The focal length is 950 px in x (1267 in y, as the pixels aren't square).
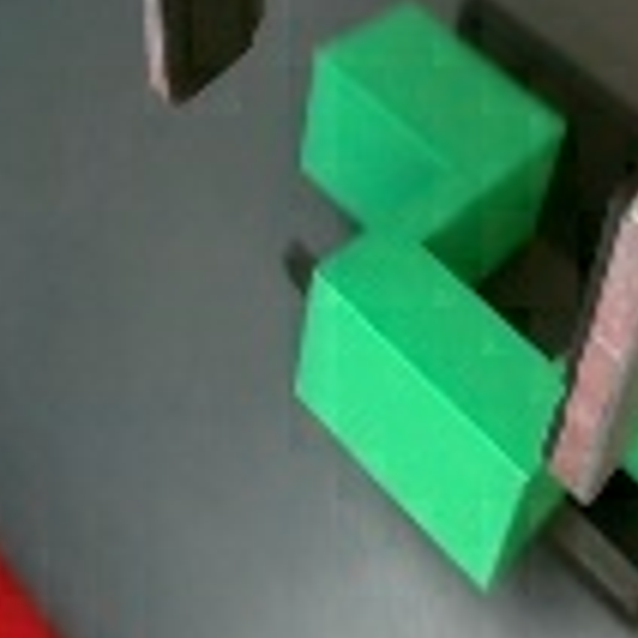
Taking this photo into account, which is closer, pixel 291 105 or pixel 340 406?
pixel 340 406

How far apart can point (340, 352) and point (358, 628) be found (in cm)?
9.6

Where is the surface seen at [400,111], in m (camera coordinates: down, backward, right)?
(-0.043, -0.264, 0.022)

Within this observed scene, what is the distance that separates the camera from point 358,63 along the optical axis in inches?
10.81

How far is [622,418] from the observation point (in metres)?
0.130

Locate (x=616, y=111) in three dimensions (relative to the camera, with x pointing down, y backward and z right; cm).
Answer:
(-4.3, -26.6, 8.3)

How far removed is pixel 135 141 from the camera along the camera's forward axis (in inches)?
14.13

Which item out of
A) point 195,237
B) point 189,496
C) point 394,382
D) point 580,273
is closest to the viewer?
point 394,382

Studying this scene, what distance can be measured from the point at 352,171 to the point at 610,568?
0.112 m

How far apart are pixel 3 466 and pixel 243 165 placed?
0.394 ft

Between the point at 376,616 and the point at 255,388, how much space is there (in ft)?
0.235

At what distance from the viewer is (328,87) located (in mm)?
275

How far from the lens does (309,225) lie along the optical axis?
12.95 inches

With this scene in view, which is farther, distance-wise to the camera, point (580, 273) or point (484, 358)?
point (580, 273)

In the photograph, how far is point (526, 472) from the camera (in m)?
0.194

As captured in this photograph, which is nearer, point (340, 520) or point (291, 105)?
point (340, 520)

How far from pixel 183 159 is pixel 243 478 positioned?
3.73 inches

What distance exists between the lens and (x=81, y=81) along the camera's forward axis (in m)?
0.373

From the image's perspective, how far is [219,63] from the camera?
0.174 meters

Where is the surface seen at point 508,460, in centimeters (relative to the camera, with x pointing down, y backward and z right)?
(2.2, -19.6, 4.0)

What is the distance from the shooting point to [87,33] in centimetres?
37.8

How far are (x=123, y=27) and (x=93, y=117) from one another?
0.098 feet

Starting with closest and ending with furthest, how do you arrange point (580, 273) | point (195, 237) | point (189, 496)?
point (580, 273) < point (189, 496) < point (195, 237)
